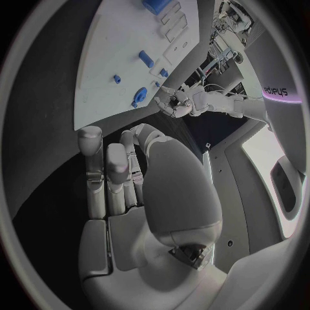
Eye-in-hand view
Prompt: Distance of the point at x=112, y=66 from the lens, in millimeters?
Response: ~118 mm

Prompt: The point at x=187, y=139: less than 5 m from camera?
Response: yes

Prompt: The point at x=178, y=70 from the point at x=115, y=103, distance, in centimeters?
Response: ~37.7 cm

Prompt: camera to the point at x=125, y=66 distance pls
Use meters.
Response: ~0.145 m

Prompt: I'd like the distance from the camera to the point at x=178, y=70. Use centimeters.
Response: ~37.5 cm

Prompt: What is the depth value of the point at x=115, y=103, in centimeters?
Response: ~23.5 cm

